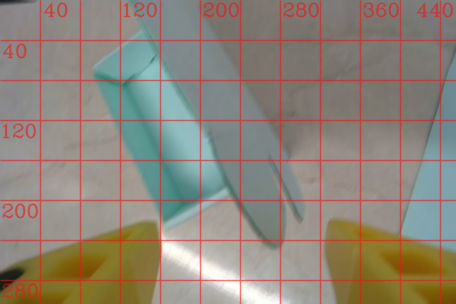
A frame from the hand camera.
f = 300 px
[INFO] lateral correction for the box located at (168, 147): Left.
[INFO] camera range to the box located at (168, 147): 26.7 cm.
